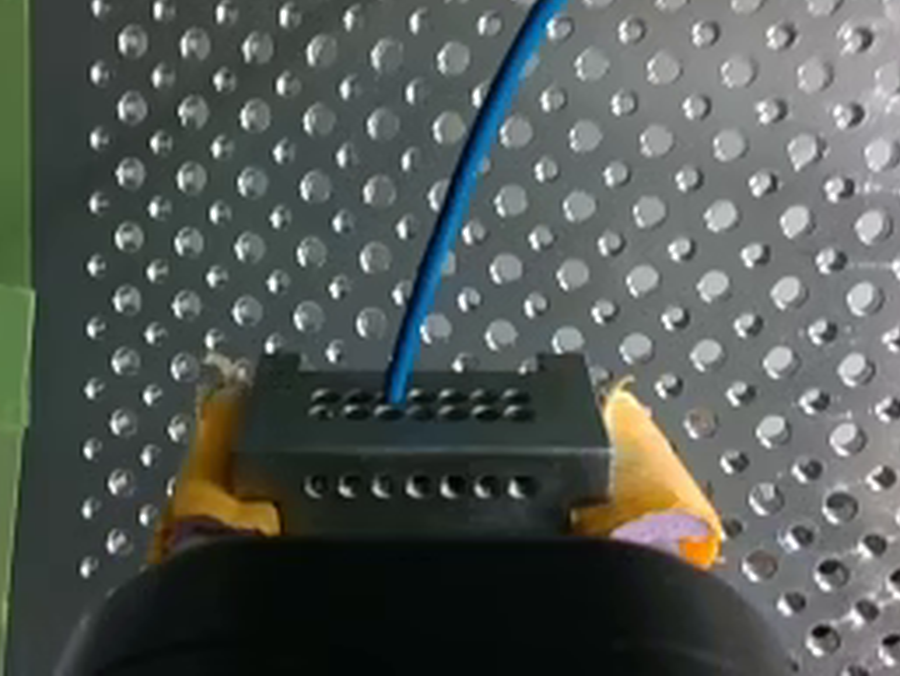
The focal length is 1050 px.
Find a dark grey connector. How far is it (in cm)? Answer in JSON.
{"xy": [421, 425], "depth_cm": 12.7}
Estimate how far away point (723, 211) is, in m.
0.30
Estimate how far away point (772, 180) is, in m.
0.30
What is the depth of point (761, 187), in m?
0.30
